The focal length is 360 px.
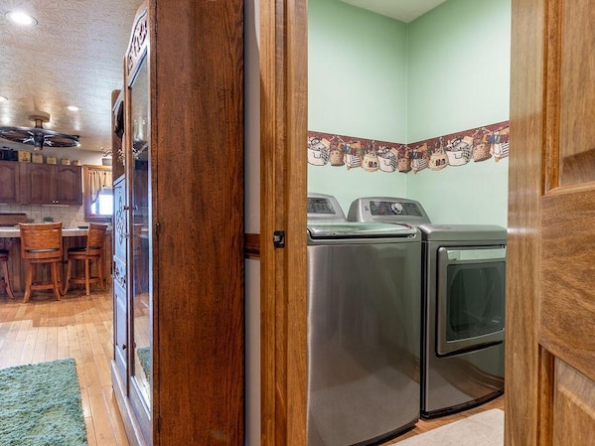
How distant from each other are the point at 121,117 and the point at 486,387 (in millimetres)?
2677

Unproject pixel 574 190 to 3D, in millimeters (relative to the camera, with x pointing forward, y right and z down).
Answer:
(375, 285, -34)

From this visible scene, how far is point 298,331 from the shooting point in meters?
1.09

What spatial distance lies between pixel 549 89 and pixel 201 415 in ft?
4.07

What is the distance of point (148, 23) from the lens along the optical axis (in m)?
1.11

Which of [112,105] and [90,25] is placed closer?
[112,105]

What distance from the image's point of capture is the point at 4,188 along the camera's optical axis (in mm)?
6828

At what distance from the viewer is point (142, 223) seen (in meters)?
1.38

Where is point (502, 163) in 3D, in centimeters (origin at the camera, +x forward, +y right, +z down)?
(240, 135, -39)

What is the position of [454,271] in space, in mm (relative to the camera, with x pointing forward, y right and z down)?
(2016, 873, 271)

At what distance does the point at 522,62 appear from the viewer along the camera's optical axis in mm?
463

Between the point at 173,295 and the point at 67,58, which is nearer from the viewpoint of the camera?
the point at 173,295

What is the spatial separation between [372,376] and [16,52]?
396 centimetres

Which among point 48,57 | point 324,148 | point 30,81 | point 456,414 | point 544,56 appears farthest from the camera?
point 30,81

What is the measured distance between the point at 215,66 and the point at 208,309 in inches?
31.7

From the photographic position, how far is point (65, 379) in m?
2.42

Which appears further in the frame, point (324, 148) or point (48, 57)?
point (48, 57)

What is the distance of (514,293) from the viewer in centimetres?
48

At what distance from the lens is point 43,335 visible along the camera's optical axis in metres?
3.41

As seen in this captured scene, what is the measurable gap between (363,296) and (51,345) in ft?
9.75

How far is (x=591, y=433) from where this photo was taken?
0.35 meters

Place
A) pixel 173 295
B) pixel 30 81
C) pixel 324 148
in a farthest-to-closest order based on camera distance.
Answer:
pixel 30 81 → pixel 324 148 → pixel 173 295

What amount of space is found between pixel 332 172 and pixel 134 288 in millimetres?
1562
